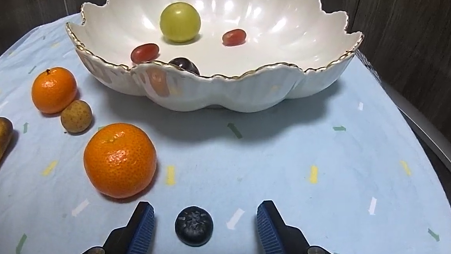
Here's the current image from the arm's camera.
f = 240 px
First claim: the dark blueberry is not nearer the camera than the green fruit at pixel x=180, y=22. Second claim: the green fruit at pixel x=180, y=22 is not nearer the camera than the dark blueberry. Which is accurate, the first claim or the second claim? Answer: the second claim
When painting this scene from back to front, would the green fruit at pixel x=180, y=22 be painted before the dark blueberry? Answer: yes
